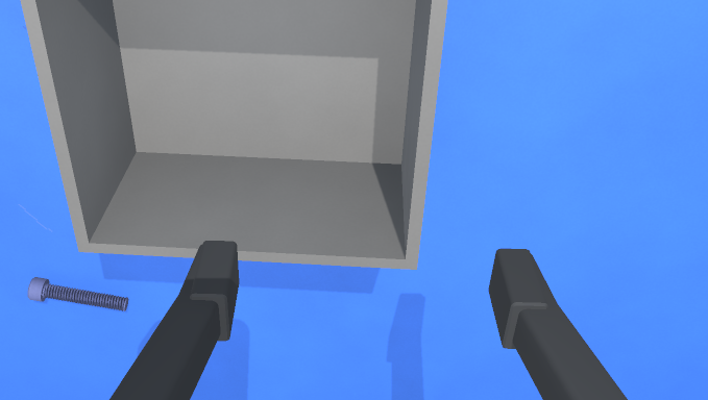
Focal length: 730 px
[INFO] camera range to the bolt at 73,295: 29.0 cm.
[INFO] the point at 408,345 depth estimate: 30.9 cm.
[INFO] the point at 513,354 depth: 31.0 cm.
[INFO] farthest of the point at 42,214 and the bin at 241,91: The point at 42,214.
